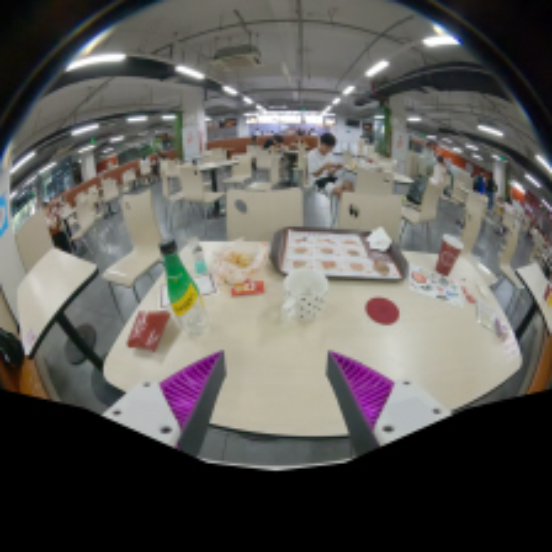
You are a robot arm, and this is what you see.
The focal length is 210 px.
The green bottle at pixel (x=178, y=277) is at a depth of three hundred thirty-nine millimetres.
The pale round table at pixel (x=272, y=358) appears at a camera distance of three hundred eighty-four millimetres.
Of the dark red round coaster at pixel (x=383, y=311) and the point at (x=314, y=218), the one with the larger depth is the point at (x=314, y=218).
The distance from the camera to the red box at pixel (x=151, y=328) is three hundred ninety-six millimetres.
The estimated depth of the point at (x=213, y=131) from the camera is six thousand forty-five millimetres.
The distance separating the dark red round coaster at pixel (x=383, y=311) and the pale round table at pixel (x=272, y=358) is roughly two hundred eighty-four millimetres.
